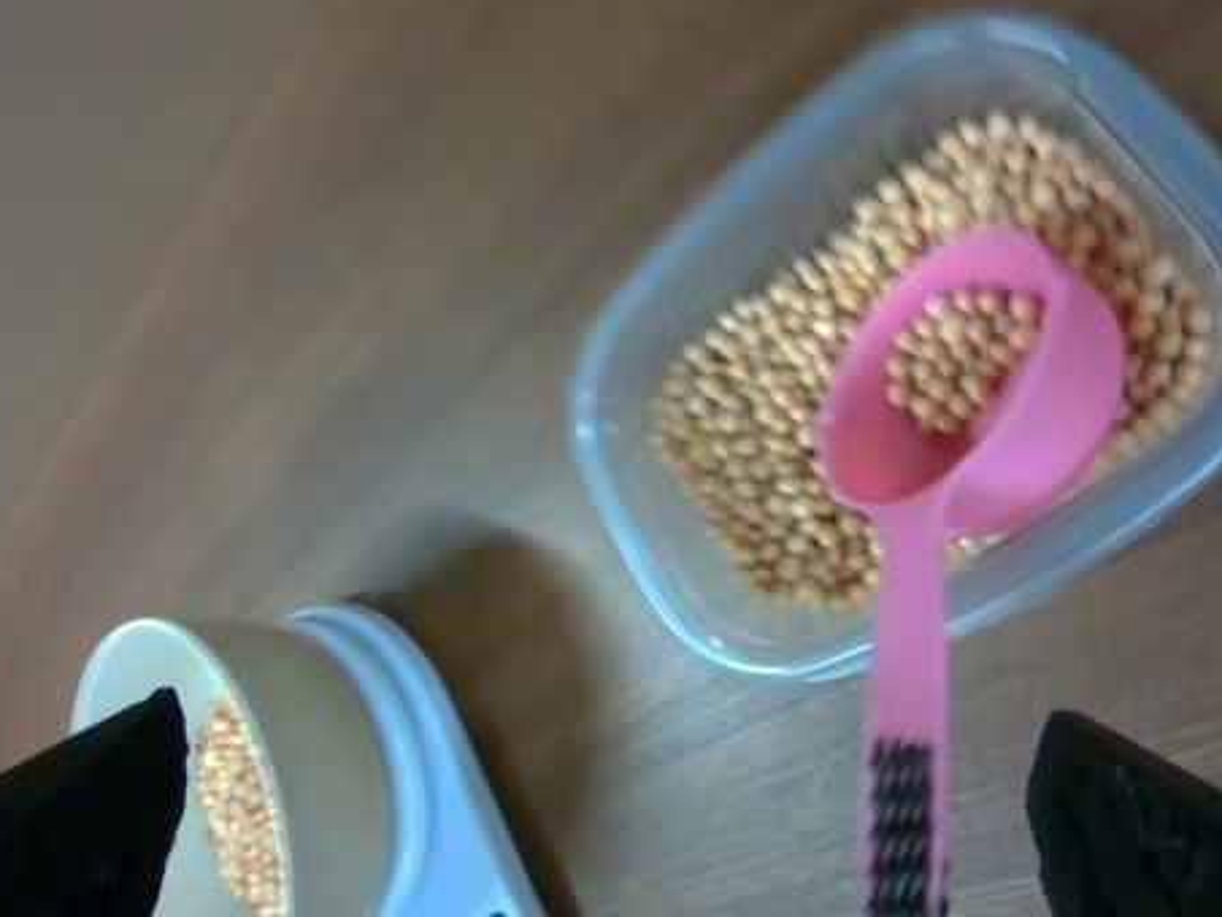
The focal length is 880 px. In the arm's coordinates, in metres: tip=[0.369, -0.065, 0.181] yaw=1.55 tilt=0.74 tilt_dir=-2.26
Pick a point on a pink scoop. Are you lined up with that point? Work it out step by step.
Pink scoop: pixel (939, 488)
Where the gripper would land if lowered vertically: (902, 603)
Offset right in the image ≈ 0.004 m
Offset up in the image ≈ 0.023 m
Image right, in the arm's axes = (cos(yaw), sin(yaw)) = (cos(1.55), sin(1.55)) = (0.021, 1.000)
Image up, in the arm's axes = (-sin(yaw), cos(yaw)) = (-1.000, 0.021)
Move = offset right × image right + offset up × image up = 0.004 × (0.021, 1.000) + 0.023 × (-1.000, 0.021) = (-0.023, 0.004) m
Target = tip + move = (0.369, -0.065) + (-0.023, 0.004) = (0.346, -0.061) m
Distance to move = √((-0.023)² + 0.004²) = 0.023 m
Lined up (within 0.02 m)? 0.023 ≥ 0.02, so no
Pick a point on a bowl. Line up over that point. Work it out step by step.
Bowl: pixel (971, 63)
Where the gripper would land if lowered vertically: (902, 603)
Offset right in the image ≈ 0.008 m
Offset up in the image ≈ 0.116 m
Image right, in the arm's axes = (cos(yaw), sin(yaw)) = (cos(1.55), sin(1.55)) = (0.021, 1.000)
Image up, in the arm's axes = (-sin(yaw), cos(yaw)) = (-1.000, 0.021)
Move = offset right × image right + offset up × image up = 0.008 × (0.021, 1.000) + 0.116 × (-1.000, 0.021) = (-0.116, 0.010) m
Target = tip + move = (0.369, -0.065) + (-0.116, 0.010) = (0.253, -0.055) m
Distance to move = √((-0.116)² + 0.010²) = 0.116 m
Lined up before the move (within 0.02 m)? 0.116 ≥ 0.02, so no
